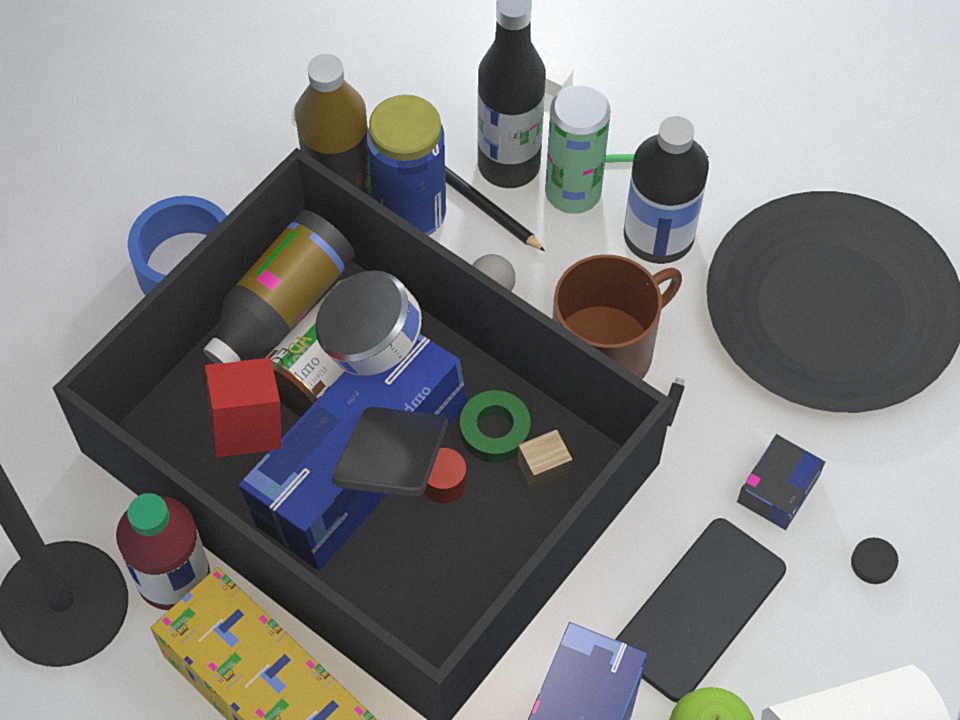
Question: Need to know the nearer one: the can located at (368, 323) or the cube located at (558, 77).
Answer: the can

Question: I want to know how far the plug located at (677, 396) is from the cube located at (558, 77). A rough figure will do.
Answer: 0.3m

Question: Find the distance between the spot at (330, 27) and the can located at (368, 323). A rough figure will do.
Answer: 0.4m

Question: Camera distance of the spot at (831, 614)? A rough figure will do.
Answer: 1.5m

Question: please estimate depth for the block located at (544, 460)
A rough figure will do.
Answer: 1.5m

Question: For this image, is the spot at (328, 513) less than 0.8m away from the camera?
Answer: no

